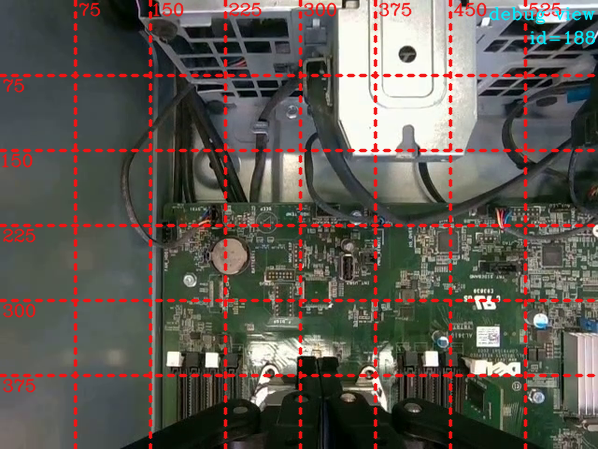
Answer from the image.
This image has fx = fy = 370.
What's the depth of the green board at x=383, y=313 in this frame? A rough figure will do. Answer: Around 21cm.
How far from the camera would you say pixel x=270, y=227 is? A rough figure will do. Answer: Close to 21cm.
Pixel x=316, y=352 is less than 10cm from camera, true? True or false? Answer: false
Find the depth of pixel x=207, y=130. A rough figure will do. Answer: About 22cm from the camera.
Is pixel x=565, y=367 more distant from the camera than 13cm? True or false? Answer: true
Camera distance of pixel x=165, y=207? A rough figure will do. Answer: Approximately 21cm.
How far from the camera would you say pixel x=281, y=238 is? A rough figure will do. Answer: Estimated at 21cm.
